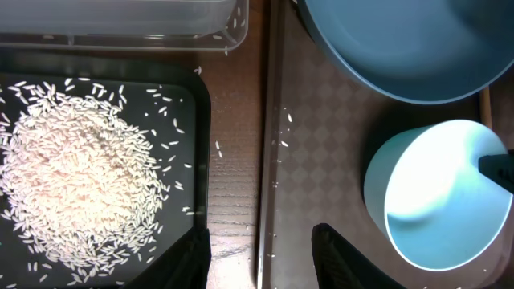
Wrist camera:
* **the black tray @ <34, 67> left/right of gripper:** left
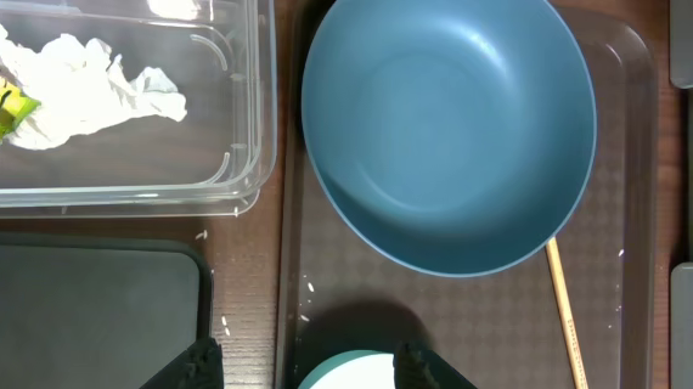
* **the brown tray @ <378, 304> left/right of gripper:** right
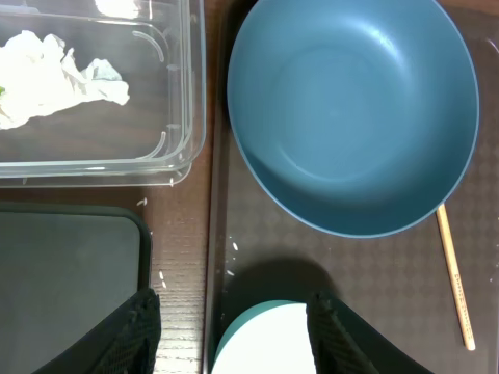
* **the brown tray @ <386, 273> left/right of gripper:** right
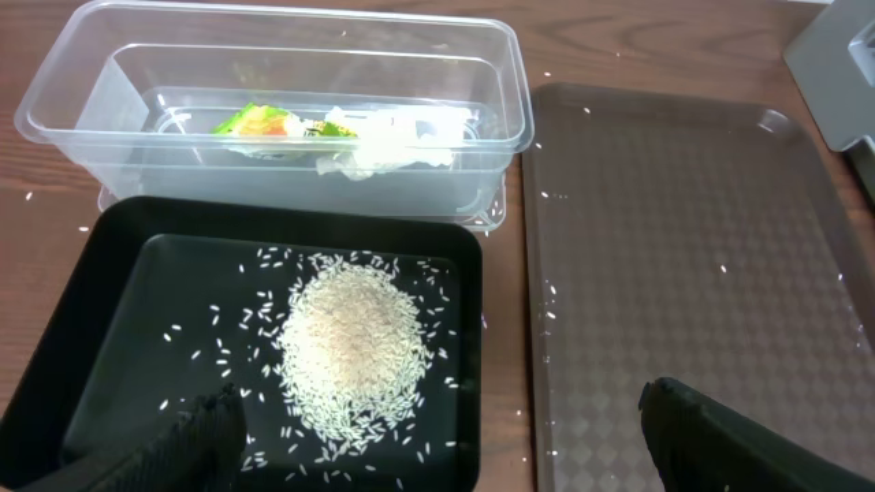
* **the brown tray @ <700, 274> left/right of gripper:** right
